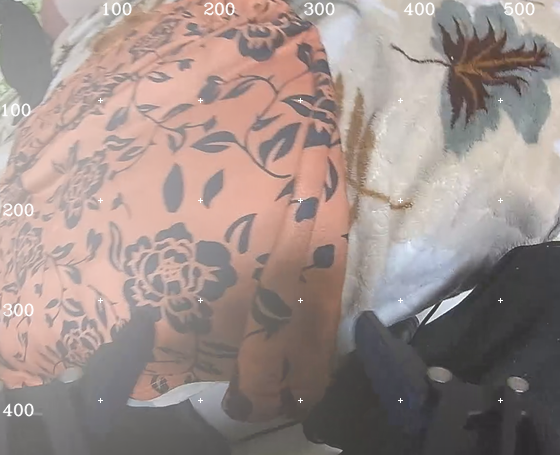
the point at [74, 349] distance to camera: 8 inches
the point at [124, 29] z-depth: 14 inches
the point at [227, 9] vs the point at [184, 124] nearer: the point at [184, 124]
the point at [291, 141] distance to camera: 7 inches
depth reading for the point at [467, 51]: 6 inches
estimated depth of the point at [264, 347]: 6 inches
